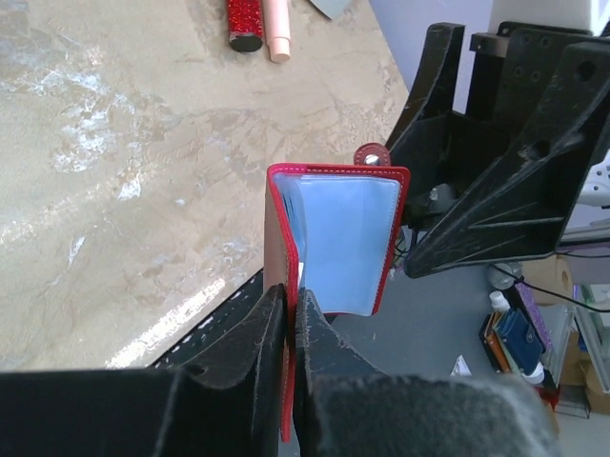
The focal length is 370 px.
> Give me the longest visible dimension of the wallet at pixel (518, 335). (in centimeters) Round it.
11 cm
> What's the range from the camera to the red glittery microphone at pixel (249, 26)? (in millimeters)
418 mm
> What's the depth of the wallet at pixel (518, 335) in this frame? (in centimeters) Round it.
70 cm
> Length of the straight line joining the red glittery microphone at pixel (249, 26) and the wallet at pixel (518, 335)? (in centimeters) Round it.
69 cm
